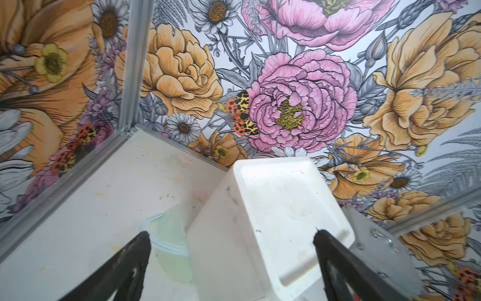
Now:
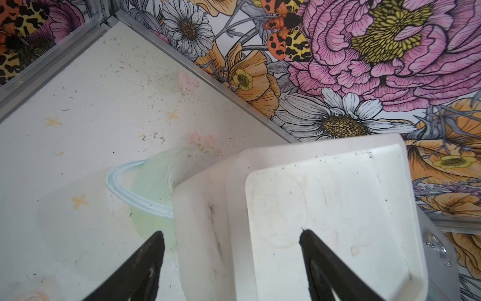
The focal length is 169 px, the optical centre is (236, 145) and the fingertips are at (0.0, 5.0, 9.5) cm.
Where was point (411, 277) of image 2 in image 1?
[344, 231]
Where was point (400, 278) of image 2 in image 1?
[338, 231]
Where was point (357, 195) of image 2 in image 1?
[300, 189]
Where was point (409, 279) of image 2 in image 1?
[344, 233]
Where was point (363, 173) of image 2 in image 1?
[299, 179]
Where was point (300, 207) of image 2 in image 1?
[268, 193]
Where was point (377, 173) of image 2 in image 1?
[307, 179]
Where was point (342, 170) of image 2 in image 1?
[286, 178]
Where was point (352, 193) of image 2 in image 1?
[297, 188]
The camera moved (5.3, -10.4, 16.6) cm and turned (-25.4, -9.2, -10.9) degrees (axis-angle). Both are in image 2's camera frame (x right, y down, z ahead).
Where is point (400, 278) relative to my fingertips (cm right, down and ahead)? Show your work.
Same point in image 1: (338, 231)
Lens distortion: small
Without the rotation = (338, 231) rotated by (25.4, 9.2, 10.9) degrees = (350, 173)
Disparity in y = 173 - 278 = -105 px
Pixels from centre = 173 - 145 = 28 px
Depth = (focal length * move down - pixels from centre * move ahead) / disparity = (169 * (-10.4) - 28 * 16.6) / (-105) = (-1757.6 - 464.8) / (-105) = -2222.4 / (-105) = 21.2 cm
Right of the camera ≈ 20.8 cm
Down from the camera ≈ 15.7 cm
Offset = (right, down, depth) - fingertips = (20.8, 15.7, 21.2) - (0.0, 5.0, 9.5) = (20.8, 10.7, 11.7) cm
Between the fingers? no
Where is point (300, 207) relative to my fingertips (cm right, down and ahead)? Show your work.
Same point in image 1: (268, 193)
Lens distortion: small
Without the rotation = (268, 193) rotated by (25.4, 9.2, 10.9) degrees = (293, 125)
Disparity in y = 125 - 207 = -82 px
Pixels from centre = 125 - 145 = -20 px
Depth = (focal length * move down - pixels from centre * move ahead) / disparity = (169 * (-10.4) - (-20) * 16.6) / (-82) = (-1757.6 - (-332)) / (-82) = -1425.6 / (-82) = 17.4 cm
Right of the camera ≈ 6.6 cm
Down from the camera ≈ 5.9 cm
Offset = (right, down, depth) - fingertips = (6.6, 5.9, 17.4) - (0.0, 5.0, 9.5) = (6.6, 0.9, 7.9) cm
Between the fingers? no
